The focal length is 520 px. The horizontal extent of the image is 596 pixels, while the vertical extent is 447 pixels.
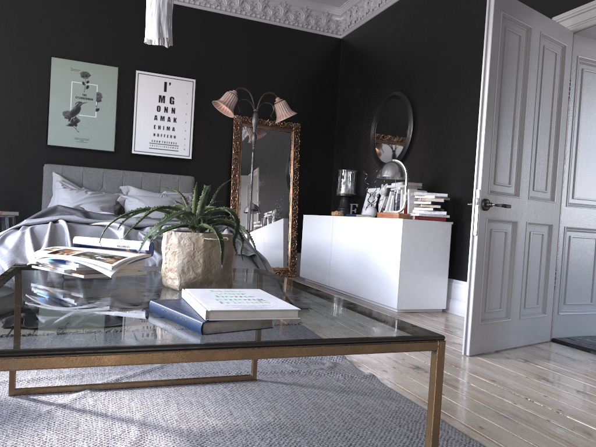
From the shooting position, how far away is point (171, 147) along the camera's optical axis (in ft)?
22.2

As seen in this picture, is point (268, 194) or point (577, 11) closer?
point (577, 11)

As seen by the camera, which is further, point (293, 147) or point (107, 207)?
point (293, 147)

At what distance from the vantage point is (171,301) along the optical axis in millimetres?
1320

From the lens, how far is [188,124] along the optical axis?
6827 mm

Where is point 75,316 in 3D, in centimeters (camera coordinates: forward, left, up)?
(120, 52, -19)

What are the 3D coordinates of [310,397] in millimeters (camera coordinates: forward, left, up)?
(2383, -58, -755)

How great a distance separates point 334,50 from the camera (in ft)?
24.9

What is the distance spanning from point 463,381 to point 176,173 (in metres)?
5.02

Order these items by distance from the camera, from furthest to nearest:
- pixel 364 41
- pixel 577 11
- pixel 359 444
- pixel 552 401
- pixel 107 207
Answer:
pixel 364 41 > pixel 107 207 > pixel 577 11 > pixel 552 401 > pixel 359 444

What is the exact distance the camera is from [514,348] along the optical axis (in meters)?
3.65

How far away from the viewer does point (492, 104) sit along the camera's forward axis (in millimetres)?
3324

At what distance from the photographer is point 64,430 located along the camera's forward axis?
1.88 metres

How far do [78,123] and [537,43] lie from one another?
16.9 ft

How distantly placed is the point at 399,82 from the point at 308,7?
214 cm

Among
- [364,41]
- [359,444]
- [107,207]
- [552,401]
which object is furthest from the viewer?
[364,41]

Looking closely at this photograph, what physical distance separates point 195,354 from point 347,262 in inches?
188

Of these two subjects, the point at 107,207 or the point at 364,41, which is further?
the point at 364,41

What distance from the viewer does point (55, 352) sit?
922 mm

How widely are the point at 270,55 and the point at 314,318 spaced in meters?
6.50

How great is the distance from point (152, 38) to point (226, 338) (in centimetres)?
257

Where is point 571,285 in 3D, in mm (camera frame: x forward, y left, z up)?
(4135, -2194, -414)

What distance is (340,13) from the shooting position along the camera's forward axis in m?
7.49
